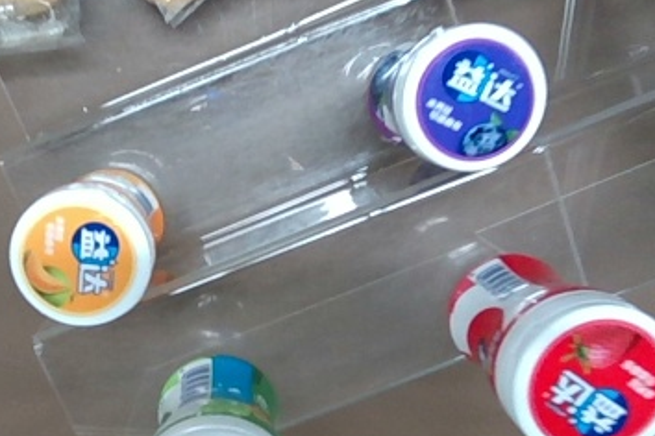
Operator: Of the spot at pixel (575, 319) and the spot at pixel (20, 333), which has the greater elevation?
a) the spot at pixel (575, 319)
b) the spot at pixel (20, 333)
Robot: a) the spot at pixel (575, 319)
